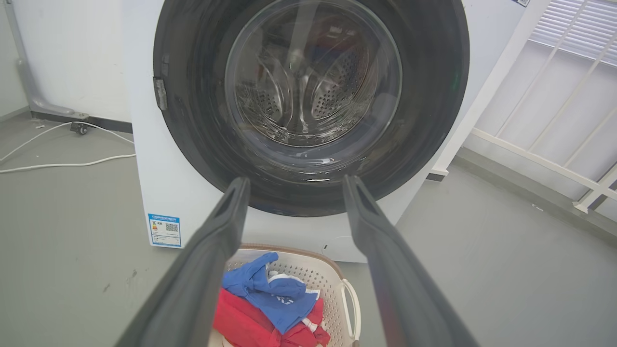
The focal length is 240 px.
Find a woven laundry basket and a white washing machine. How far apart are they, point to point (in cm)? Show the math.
Woven laundry basket: at (302, 264), depth: about 55.5 cm
White washing machine: at (294, 93), depth: about 45.2 cm
Difference across the image: about 37.0 cm
Depth difference = 55.5 - 45.2 = 10.3 cm
Straight-line distance = sqrt(difference across the image^2 + depth difference^2) = sqrt(37.0^2 + 10.3^2) = 38.4 cm
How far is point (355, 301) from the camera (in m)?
0.449
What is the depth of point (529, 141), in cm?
158.0
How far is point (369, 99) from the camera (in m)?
0.452
